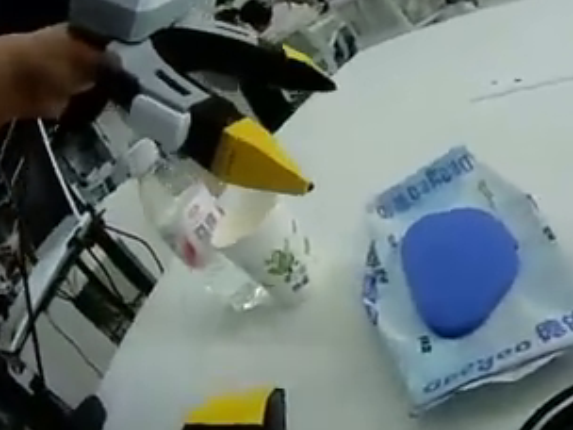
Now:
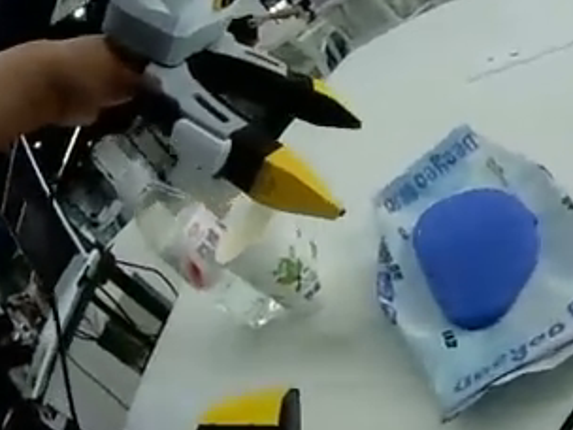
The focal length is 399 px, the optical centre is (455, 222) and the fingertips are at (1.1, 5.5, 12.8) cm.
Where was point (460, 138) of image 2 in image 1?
[457, 158]
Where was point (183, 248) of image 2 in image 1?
[182, 228]
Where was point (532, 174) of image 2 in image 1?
[519, 202]
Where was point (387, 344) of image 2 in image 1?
[366, 341]
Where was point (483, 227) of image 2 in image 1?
[467, 244]
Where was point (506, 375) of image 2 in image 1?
[472, 382]
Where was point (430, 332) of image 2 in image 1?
[408, 336]
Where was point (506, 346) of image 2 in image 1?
[475, 356]
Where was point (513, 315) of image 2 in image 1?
[485, 329]
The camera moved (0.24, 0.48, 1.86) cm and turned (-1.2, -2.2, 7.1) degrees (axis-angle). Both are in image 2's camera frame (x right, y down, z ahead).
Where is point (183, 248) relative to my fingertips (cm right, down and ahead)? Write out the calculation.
In image 1: (182, 228)
Lens distortion: noticeable, but triangulation still works here
Without the rotation = (182, 228) rotated by (1.2, 2.2, -7.1) degrees = (206, 252)
Parallax in x = 206 − 183 = 23 px
Pixels from centre = 206 − 455 = -249 px
Depth = (focal length × move right − pixels from centre × move ahead) / parallax = (399 × 0.24 − (-249) × 1.86) / 23 = (95.76 − (-463.14)) / 23 = 558.9 / 23 = 24.3 cm
Right of the camera ≈ -19.9 cm
Down from the camera ≈ 1.9 cm
From the fingertips = (right, down, depth) − fingertips = (-19.9, 1.9, 24.3) − (1.1, 5.5, 12.8) = (-21.0, -3.6, 11.5) cm
Between the fingers? no
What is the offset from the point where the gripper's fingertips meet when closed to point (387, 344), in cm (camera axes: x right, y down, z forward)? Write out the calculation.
In image 1: (366, 341)
Lens distortion: too large to triangulate
Depth ≈ 23.2 cm
Right of the camera ≈ -4.1 cm
Down from the camera ≈ 7.4 cm
From the fingertips = (right, down, depth) − fingertips = (-4.1, 7.4, 23.2) − (1.1, 5.5, 12.8) = (-5.2, 1.9, 10.4) cm
Between the fingers? no
